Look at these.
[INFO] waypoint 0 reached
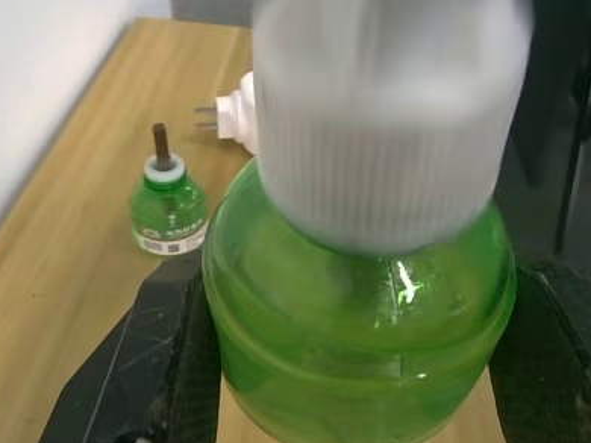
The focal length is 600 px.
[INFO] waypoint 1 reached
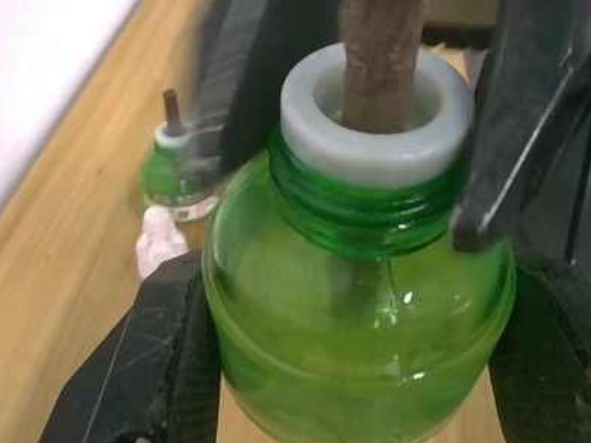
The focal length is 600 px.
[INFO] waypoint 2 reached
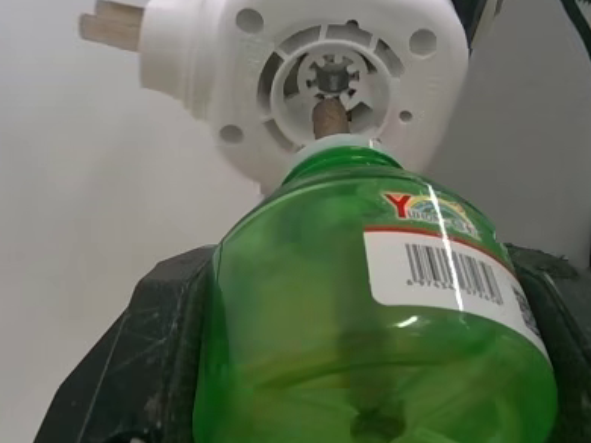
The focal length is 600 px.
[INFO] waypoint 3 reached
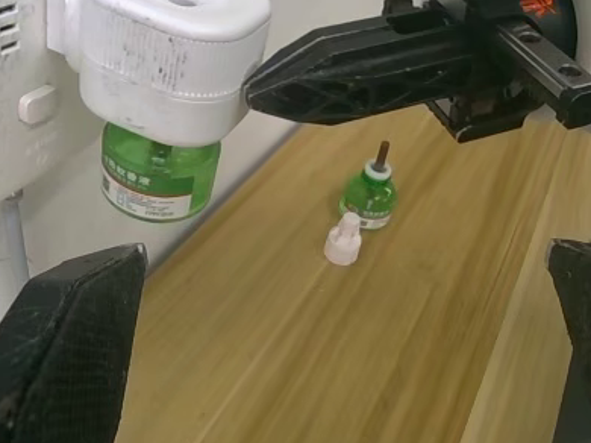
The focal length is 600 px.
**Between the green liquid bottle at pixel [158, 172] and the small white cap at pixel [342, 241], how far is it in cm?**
Roughly 26 centimetres.

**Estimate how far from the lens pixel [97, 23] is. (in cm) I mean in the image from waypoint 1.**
Approximately 47 centimetres.

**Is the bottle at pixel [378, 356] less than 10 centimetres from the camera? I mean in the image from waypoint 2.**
Yes.

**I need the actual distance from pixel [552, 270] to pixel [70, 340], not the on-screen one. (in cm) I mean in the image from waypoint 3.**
I'd say 8 centimetres.

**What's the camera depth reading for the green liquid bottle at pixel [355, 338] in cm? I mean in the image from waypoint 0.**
I'd estimate 7 centimetres.

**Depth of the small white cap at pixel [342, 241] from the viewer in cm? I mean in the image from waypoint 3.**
That's 46 centimetres.

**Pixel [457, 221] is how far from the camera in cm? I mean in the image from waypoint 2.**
That's 8 centimetres.

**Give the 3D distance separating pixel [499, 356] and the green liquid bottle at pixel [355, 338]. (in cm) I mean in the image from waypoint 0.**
Straight line: 3 centimetres.

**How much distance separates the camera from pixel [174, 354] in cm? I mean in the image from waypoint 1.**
It's 7 centimetres away.

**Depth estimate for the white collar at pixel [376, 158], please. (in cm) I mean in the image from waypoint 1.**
About 6 centimetres.

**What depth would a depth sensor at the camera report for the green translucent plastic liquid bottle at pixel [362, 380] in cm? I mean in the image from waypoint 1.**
That's 7 centimetres.

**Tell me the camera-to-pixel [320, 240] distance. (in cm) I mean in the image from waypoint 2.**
7 centimetres from the camera.

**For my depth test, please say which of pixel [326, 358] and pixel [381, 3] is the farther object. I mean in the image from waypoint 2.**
Farther: pixel [381, 3]

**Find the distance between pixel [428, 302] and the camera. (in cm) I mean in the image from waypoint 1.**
Looks like 7 centimetres.

